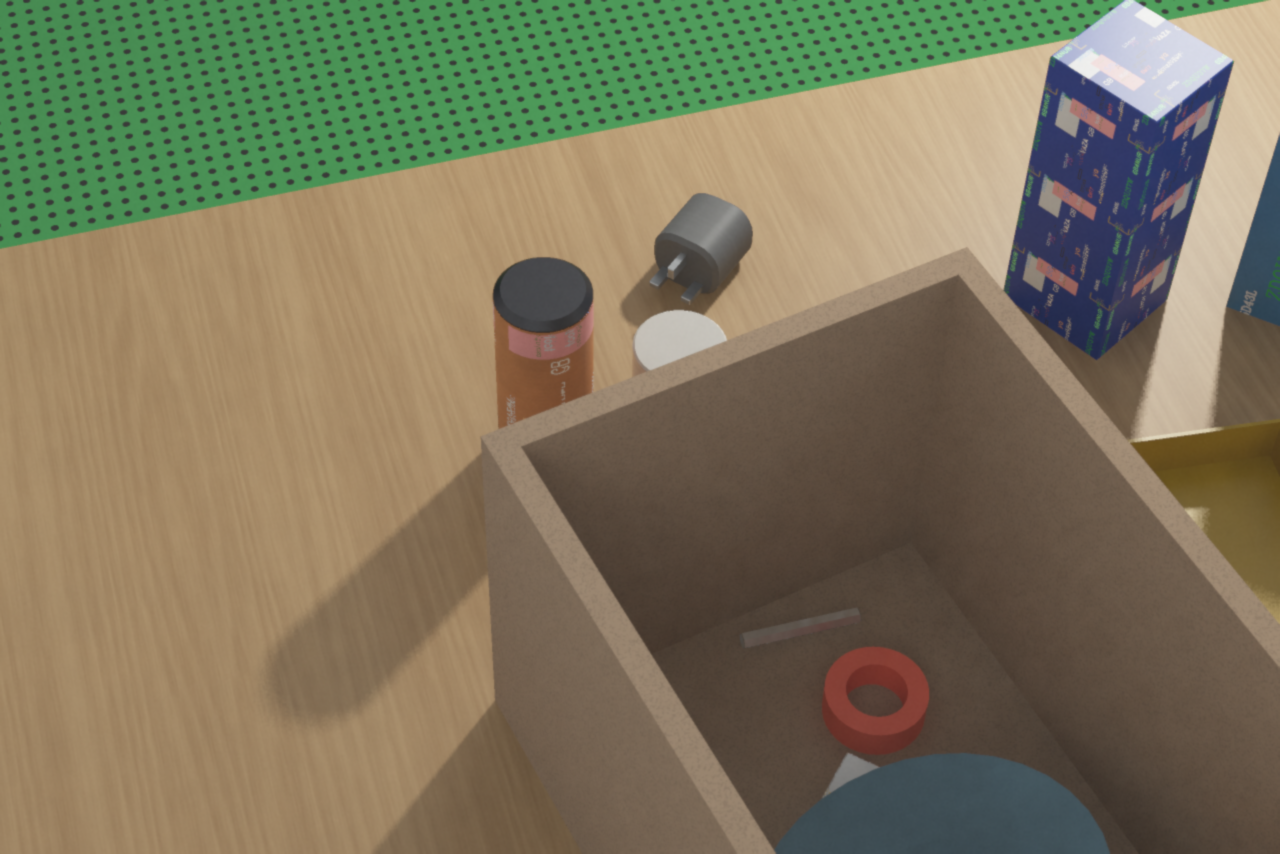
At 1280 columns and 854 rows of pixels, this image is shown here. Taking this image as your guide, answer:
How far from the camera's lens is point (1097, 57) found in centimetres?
129.0

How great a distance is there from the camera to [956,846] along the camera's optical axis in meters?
1.145

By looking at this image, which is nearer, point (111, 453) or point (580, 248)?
point (111, 453)

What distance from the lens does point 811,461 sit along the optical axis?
3.967 feet

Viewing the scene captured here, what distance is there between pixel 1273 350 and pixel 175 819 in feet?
2.251

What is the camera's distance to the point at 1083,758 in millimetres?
1219

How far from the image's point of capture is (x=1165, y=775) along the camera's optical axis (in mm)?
1144

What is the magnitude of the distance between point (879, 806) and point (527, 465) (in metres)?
0.252

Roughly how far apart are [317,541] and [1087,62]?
0.491m

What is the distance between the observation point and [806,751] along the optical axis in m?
1.235

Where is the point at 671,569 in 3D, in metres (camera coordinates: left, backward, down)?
(-0.016, -1.219, 0.072)

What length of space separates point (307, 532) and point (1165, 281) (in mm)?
522

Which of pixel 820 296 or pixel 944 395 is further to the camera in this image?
pixel 820 296

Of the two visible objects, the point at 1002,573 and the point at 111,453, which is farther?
the point at 111,453

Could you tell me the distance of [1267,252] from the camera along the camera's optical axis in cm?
139.1

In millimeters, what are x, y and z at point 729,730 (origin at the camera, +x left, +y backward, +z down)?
(-46, -1242, 157)

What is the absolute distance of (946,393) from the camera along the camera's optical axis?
1.211 metres
